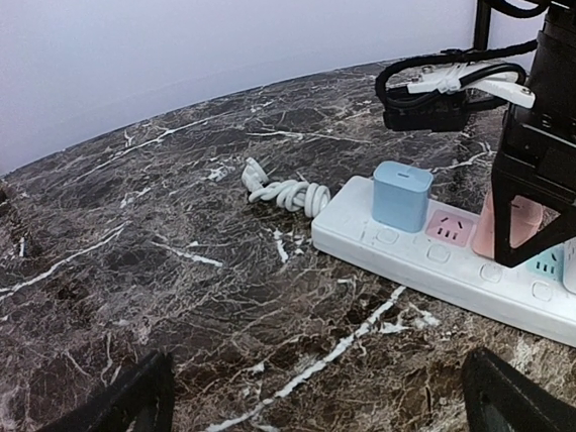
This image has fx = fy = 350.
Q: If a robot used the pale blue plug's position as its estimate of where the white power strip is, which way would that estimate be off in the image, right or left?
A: left
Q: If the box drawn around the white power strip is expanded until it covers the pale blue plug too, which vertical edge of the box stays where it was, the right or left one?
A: right
